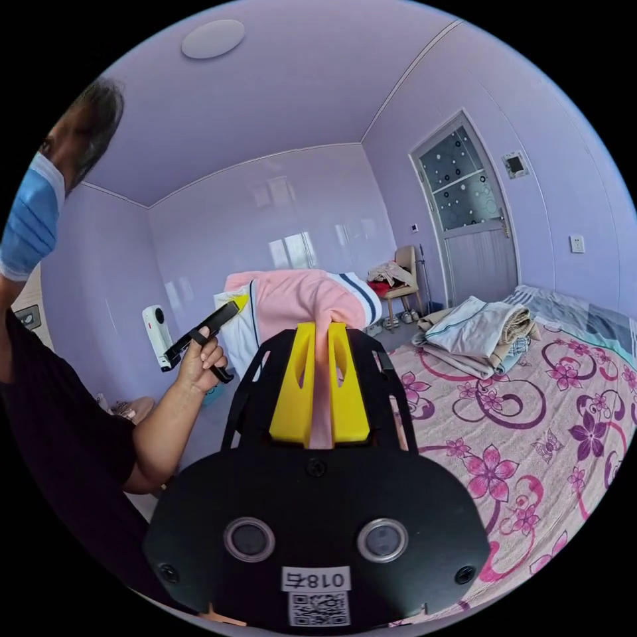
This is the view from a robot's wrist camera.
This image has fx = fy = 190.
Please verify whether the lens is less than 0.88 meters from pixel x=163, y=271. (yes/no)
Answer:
No
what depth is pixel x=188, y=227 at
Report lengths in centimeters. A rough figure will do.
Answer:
Roughly 193 centimeters
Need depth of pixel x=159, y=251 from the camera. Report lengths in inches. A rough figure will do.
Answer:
Roughly 74 inches
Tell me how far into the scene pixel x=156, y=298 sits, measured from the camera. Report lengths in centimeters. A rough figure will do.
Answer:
Roughly 202 centimeters
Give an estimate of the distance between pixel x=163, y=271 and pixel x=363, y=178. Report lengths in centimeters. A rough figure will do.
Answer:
Roughly 312 centimeters
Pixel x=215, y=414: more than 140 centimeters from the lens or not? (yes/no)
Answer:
Yes
